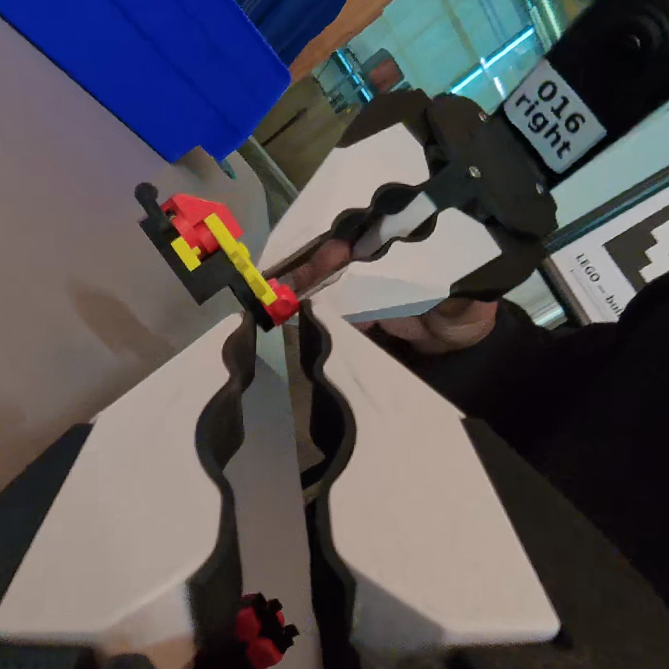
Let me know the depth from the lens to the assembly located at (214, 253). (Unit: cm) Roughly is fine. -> 14 centimetres.
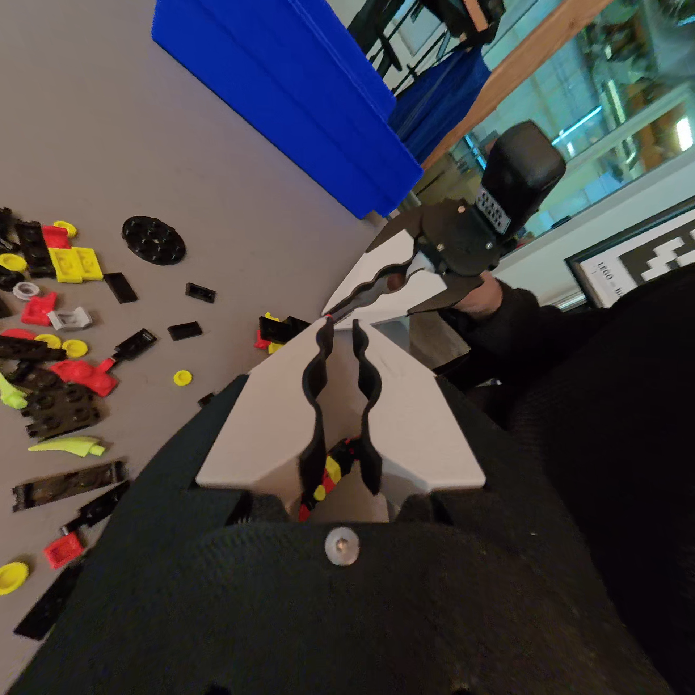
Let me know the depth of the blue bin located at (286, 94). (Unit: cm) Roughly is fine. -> 28 centimetres.
